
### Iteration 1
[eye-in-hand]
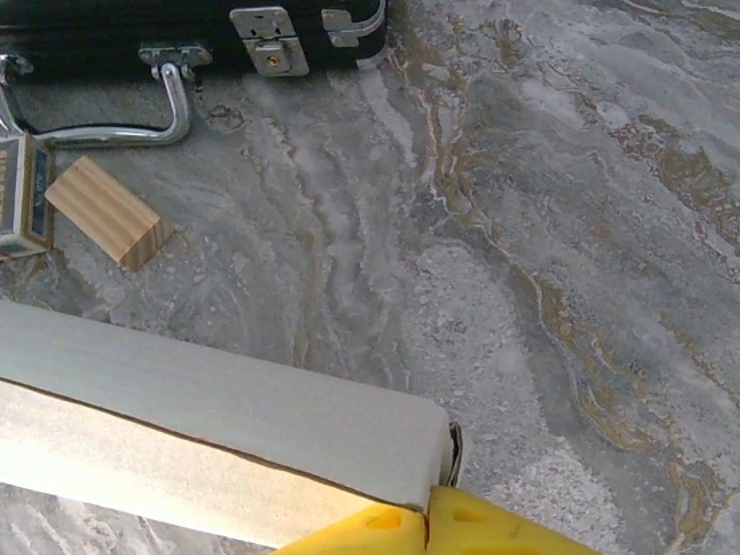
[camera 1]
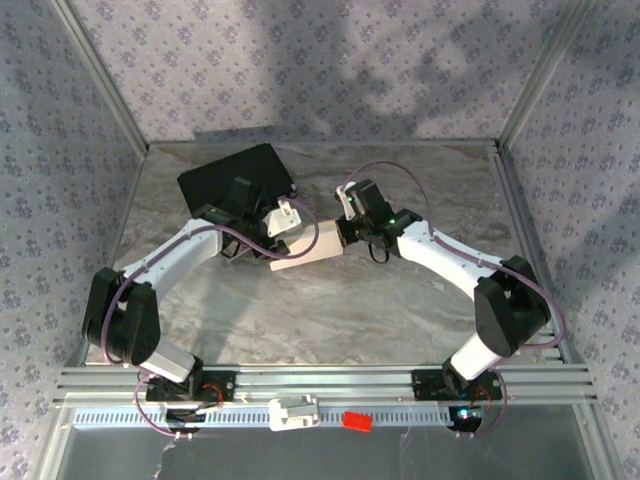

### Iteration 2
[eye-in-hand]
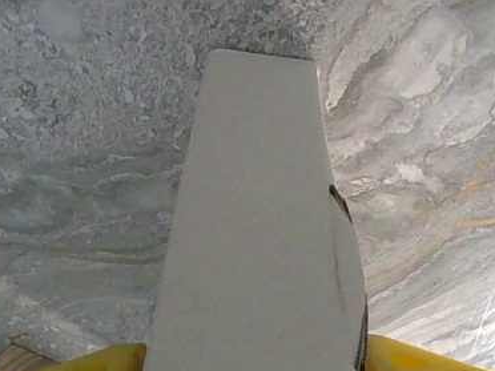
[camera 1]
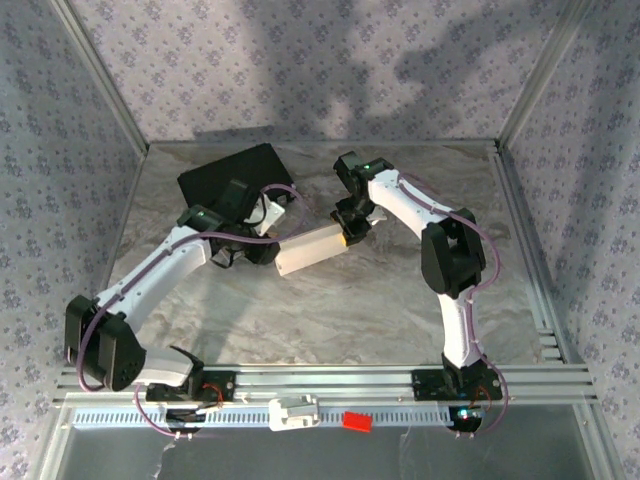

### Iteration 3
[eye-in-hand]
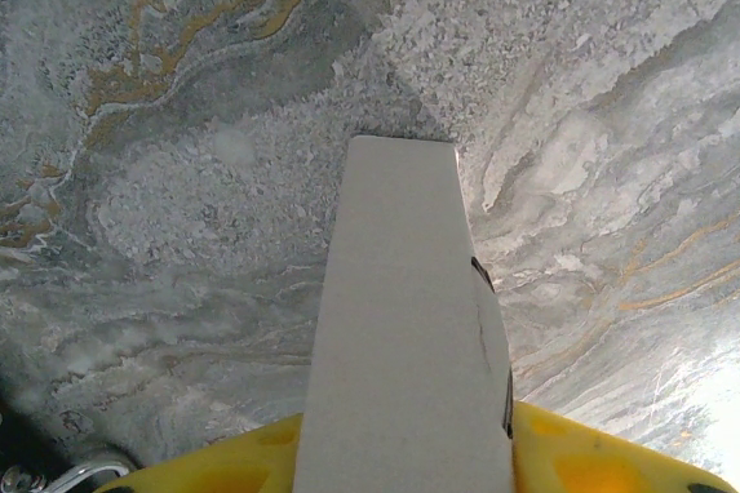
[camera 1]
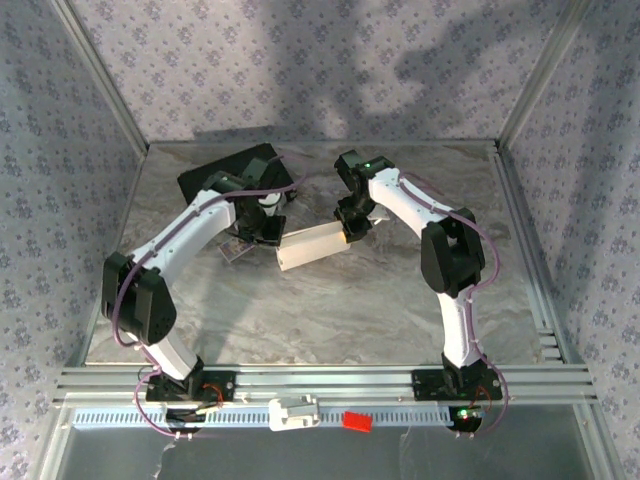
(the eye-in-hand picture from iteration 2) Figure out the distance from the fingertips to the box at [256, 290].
17 millimetres.
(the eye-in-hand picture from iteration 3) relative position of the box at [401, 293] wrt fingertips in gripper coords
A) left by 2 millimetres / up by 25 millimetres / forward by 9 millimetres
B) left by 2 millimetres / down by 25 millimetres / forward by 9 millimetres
A
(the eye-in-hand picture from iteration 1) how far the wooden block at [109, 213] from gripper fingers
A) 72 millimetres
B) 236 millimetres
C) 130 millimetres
B
